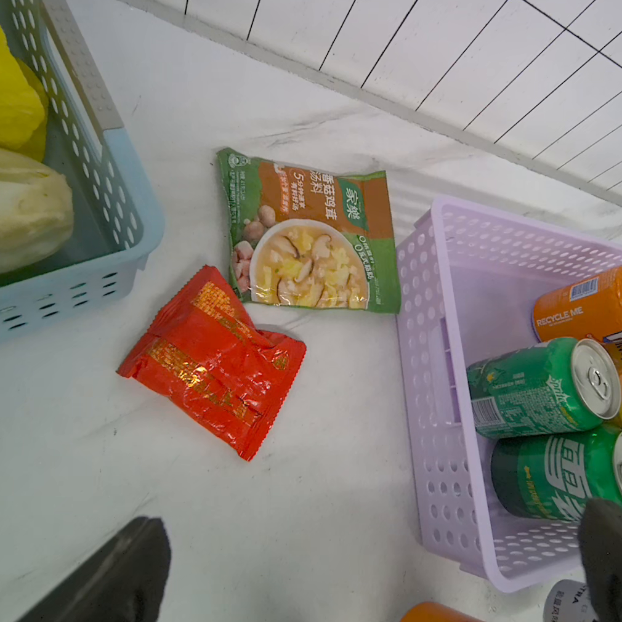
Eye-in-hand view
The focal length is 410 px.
Tell me the actual length of the crinkled red foil packet near <225, 366>.
About 9.8 cm
From the crinkled red foil packet near <225, 366>, how far is the white can near <569, 618>?
About 28.4 cm
Estimate depth: the white can near <569, 618>.
About 28.4 cm
